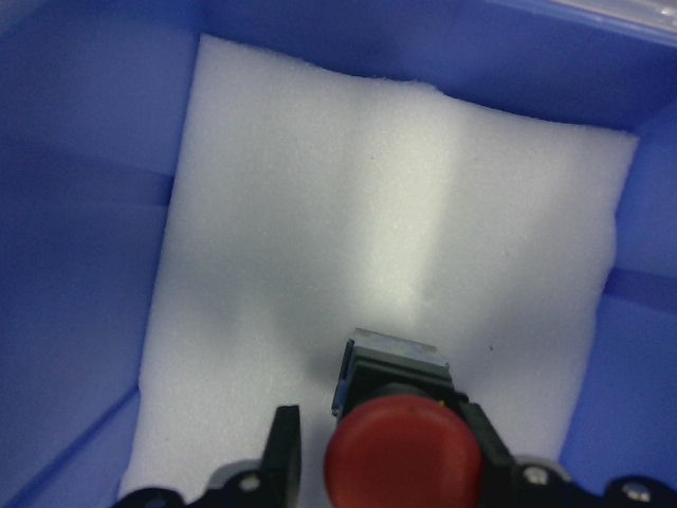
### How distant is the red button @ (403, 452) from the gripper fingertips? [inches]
approx. 1.2 in

